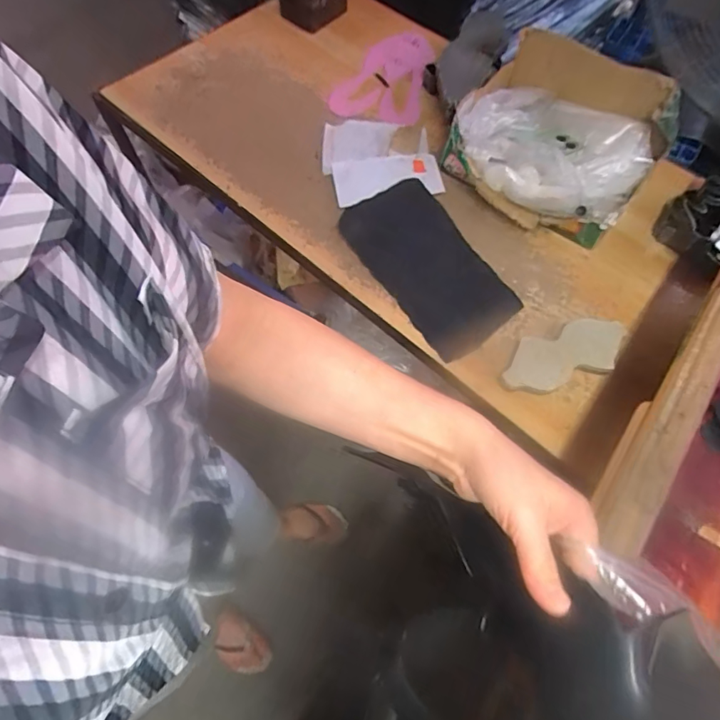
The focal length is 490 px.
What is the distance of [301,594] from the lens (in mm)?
1163

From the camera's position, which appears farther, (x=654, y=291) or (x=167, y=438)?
(x=654, y=291)

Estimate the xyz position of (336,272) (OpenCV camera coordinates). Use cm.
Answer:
(-3.6, -13.5, 75.3)

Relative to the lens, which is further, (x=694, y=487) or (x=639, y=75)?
(x=639, y=75)

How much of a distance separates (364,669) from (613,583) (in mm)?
1012

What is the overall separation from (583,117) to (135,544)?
2.966 feet

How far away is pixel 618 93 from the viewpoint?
79.7cm

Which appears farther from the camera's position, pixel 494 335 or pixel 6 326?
pixel 494 335

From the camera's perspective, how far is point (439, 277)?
2.451ft

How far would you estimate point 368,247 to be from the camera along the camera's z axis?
30.33 inches

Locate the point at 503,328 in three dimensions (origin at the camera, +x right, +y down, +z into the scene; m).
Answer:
(0.210, -0.045, 0.714)

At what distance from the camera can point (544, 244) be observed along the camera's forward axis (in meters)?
0.789

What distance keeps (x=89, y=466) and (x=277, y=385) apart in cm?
15.4

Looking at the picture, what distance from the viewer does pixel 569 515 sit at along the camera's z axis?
11.75 inches

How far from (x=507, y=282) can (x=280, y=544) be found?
0.855m

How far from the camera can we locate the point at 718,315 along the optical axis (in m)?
0.517

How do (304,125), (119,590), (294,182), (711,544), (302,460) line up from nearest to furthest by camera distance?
1. (119,590)
2. (711,544)
3. (294,182)
4. (304,125)
5. (302,460)

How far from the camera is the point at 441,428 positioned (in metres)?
0.330

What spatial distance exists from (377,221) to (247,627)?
94.4 cm

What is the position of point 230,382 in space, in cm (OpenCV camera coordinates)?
(-9.8, 1.7, 37.0)

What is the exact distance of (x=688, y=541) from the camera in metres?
0.435

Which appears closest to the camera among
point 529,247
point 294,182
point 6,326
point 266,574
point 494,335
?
point 6,326

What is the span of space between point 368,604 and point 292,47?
1.256m
